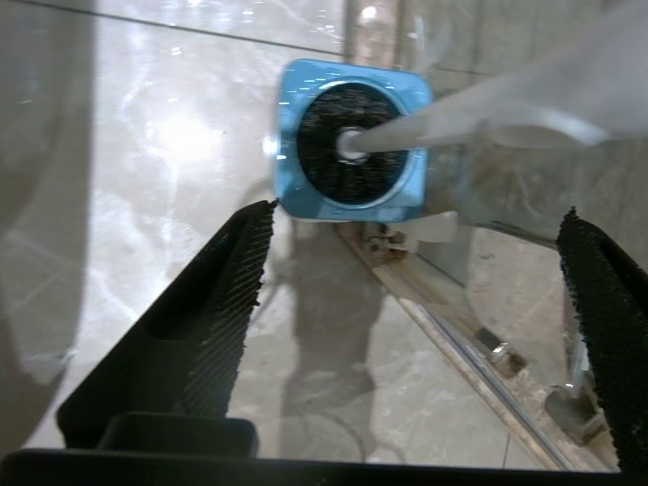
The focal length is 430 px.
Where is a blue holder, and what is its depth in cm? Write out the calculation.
Position in the image: (291, 182)
Edge pixels: (345, 222), (356, 65)
Size in the image = √((356 − 345)² + (222 − 65)²) = 157 px
True size ≈ 10.0 cm
Depth = focal length × true size / size in the image = 430 × 10.0 / 157 = 27.4 cm
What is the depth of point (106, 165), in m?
0.397
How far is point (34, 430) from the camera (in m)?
0.427
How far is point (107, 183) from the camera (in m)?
0.399
